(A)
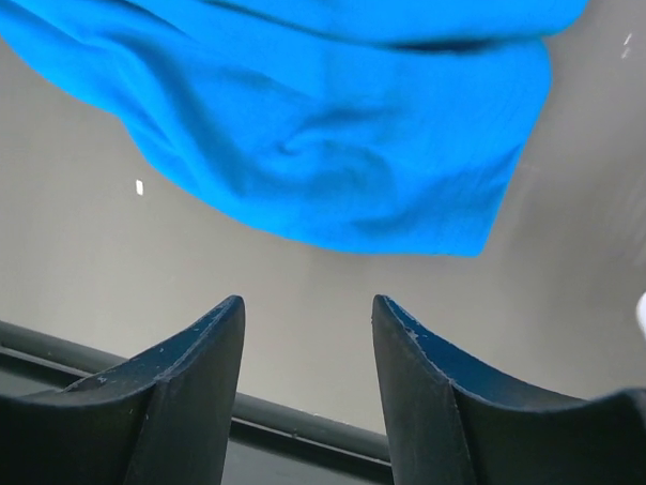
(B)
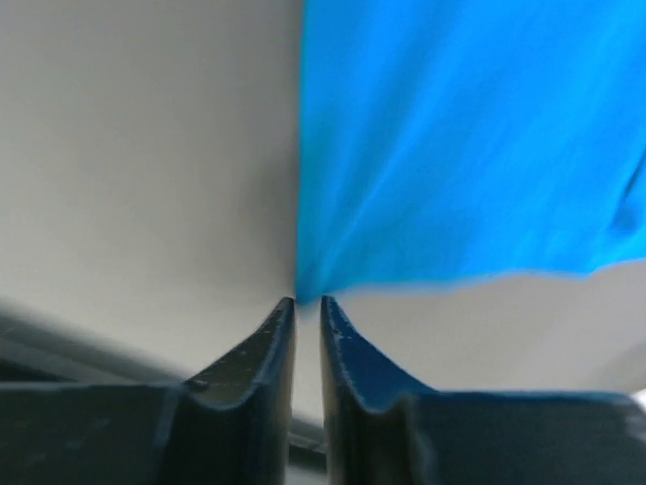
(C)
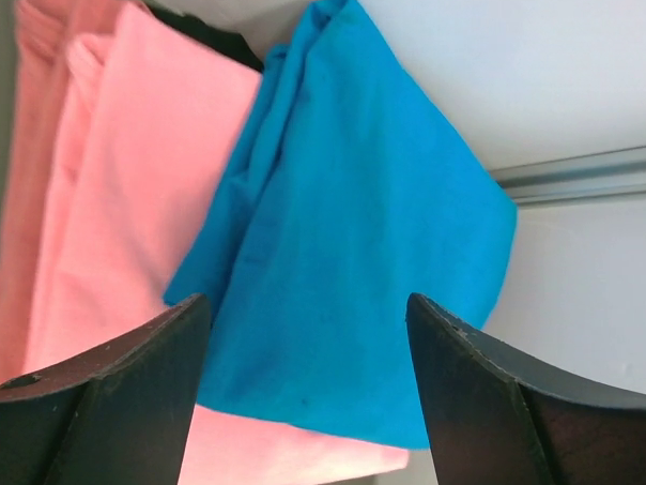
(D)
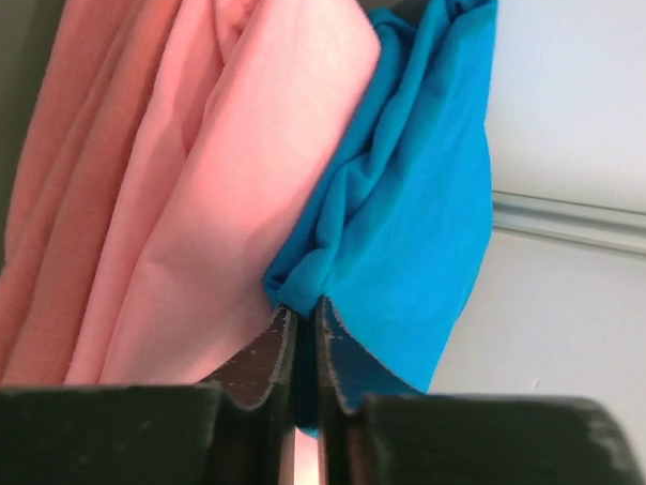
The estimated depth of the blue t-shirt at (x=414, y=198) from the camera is 0.186 metres.
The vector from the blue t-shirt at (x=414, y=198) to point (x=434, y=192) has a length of 0.025 metres.
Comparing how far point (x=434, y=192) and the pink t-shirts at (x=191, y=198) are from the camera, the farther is point (x=434, y=192).
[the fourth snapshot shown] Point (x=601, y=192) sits 0.340 metres from the camera.
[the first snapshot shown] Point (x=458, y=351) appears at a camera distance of 0.096 metres.
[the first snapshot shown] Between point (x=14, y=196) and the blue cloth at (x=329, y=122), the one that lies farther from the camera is point (x=14, y=196).
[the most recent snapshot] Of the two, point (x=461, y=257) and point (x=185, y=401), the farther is point (x=461, y=257).
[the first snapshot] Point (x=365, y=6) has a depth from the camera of 0.161 metres.
